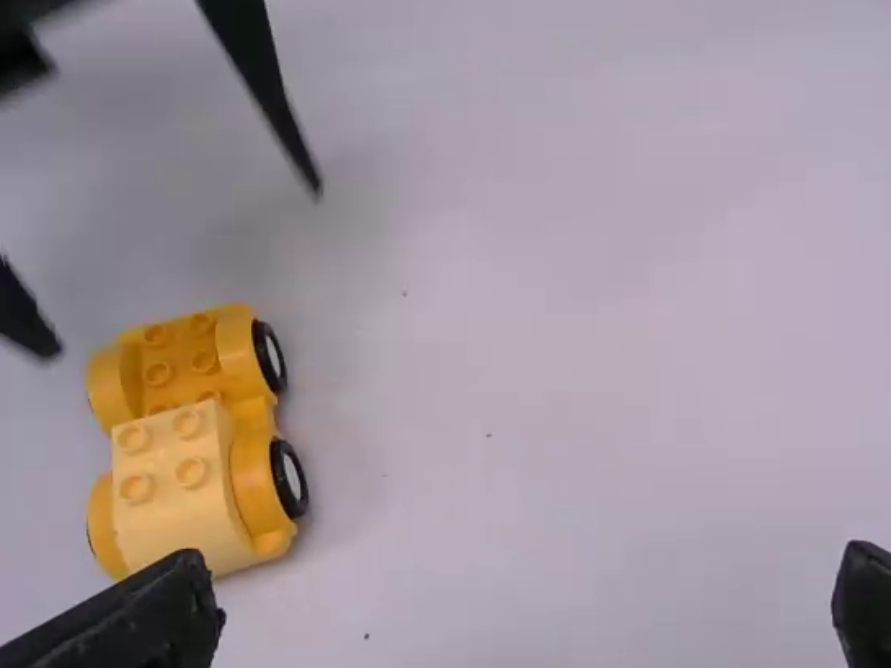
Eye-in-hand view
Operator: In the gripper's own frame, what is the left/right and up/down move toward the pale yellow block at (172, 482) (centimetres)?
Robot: left: 10.5 cm, down: 4.6 cm
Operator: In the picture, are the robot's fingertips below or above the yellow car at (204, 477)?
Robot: below
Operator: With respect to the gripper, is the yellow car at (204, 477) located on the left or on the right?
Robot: left
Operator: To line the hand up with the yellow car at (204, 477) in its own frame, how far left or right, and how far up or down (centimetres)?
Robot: left: 9.5 cm, down: 4.4 cm
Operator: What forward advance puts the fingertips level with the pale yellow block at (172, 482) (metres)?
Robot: ~0.082 m
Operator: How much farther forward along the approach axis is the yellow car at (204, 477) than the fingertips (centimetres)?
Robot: ~8.2 cm
